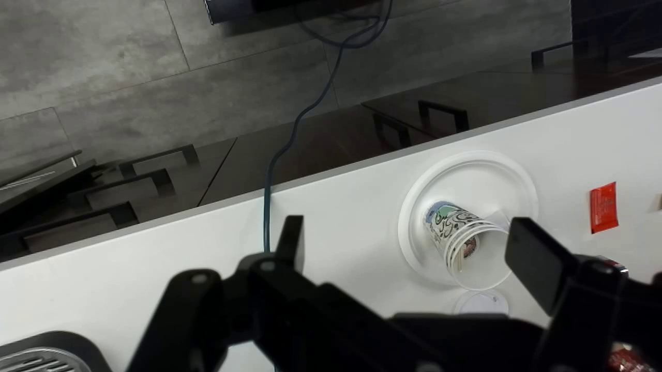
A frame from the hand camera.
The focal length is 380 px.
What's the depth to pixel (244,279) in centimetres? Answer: 11.4 cm
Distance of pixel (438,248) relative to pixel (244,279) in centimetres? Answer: 44.9 cm
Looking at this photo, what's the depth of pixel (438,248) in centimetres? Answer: 52.5 cm
